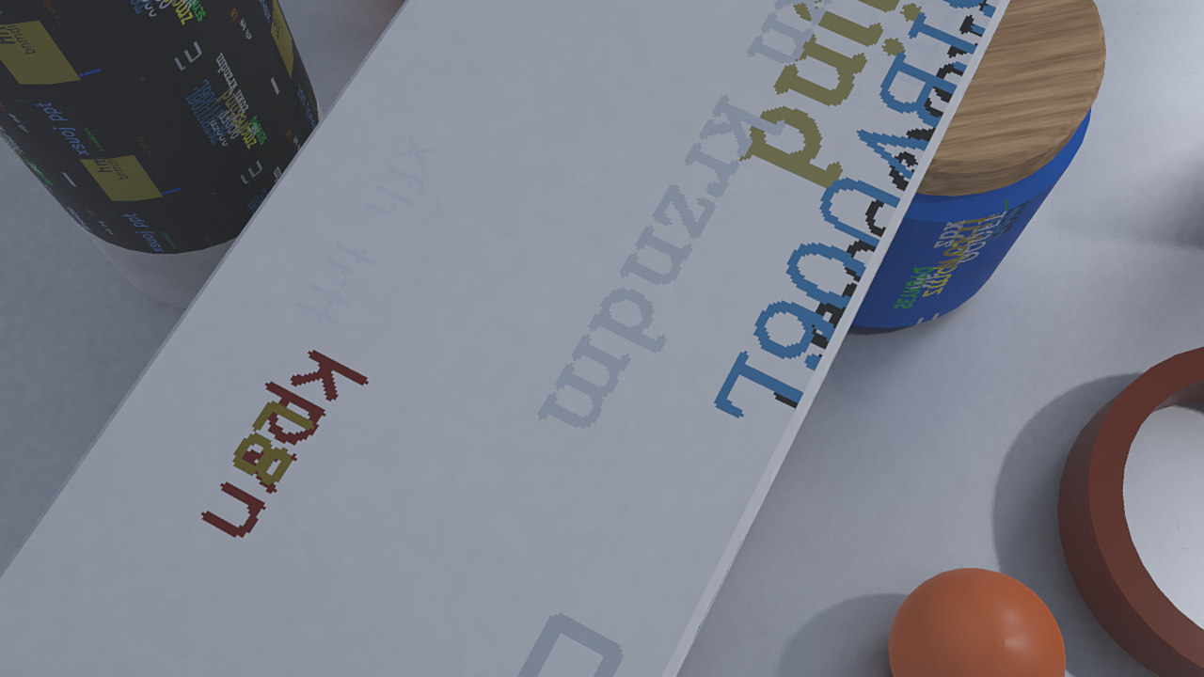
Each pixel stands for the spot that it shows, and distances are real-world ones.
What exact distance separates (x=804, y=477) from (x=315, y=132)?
0.247 m

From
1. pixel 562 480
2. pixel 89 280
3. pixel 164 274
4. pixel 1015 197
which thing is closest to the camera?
pixel 562 480

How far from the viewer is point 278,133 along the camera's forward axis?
1.048 ft

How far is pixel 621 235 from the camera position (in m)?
0.125

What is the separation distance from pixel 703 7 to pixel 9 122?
0.202 meters

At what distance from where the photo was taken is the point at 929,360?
1.199 feet

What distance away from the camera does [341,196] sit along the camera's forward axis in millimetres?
127

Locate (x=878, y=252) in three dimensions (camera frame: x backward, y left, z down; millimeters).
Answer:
(-125, -28, -9)

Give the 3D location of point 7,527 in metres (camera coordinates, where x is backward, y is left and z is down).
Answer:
(-0.348, 0.166, 0.053)

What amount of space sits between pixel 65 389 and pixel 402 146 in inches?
10.74

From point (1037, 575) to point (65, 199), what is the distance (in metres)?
0.277

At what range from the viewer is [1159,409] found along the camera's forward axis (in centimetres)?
35.9

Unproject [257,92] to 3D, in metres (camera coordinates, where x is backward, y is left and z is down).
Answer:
(-0.300, 0.083, -0.059)

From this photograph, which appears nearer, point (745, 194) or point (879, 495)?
point (745, 194)

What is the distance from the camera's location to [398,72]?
13.2 cm

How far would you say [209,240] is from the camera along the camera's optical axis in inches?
13.06

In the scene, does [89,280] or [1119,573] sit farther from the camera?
[89,280]

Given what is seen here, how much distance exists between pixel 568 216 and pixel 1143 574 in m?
0.250

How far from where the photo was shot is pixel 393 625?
0.364 feet

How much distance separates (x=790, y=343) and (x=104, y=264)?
0.308 m

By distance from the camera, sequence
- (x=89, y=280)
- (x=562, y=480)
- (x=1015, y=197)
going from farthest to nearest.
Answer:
(x=89, y=280), (x=1015, y=197), (x=562, y=480)

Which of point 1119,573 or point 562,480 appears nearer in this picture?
point 562,480

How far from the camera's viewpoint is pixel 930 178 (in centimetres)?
28.7
